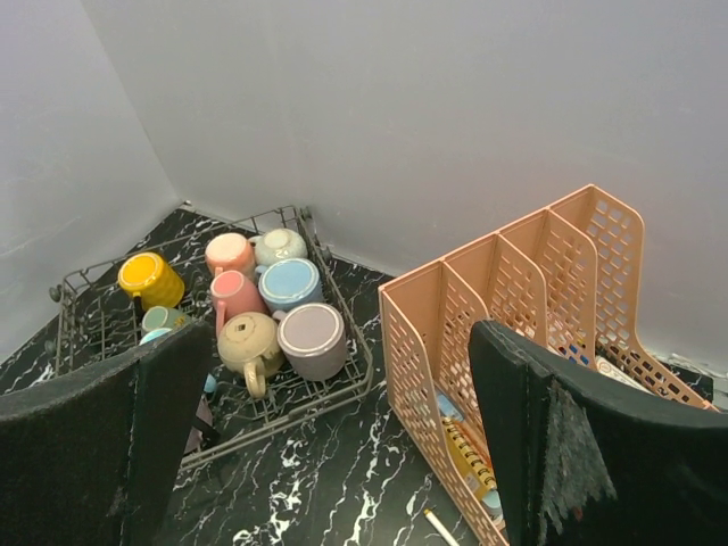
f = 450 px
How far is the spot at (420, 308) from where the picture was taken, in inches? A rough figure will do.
22 inches
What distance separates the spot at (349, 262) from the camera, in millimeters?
903 millimeters
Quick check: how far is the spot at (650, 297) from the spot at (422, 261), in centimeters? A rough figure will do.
37 centimeters
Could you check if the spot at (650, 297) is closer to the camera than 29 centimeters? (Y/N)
N
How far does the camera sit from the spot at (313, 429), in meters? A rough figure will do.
0.67 meters
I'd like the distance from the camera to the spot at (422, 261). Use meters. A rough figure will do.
0.84 meters
